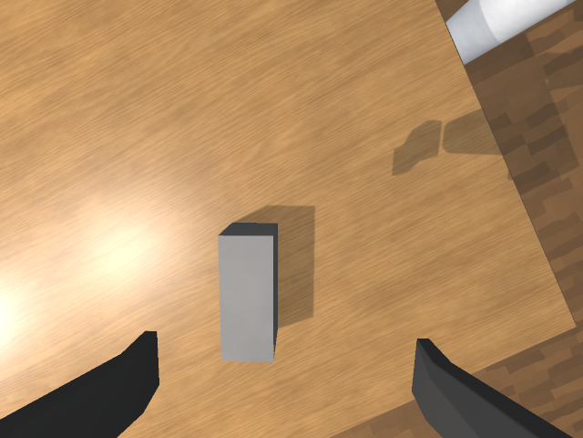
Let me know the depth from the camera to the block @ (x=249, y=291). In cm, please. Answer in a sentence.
From the viewpoint of this photo, the block @ (x=249, y=291) is 32.4 centimetres away.
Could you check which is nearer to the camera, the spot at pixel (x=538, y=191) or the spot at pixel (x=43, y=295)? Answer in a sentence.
Comparing how far the spot at pixel (x=538, y=191) and the spot at pixel (x=43, y=295) are from the camera, the nearer is the spot at pixel (x=43, y=295).
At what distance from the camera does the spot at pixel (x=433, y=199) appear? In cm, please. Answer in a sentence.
The range from the camera to the spot at pixel (x=433, y=199) is 37.5 centimetres.
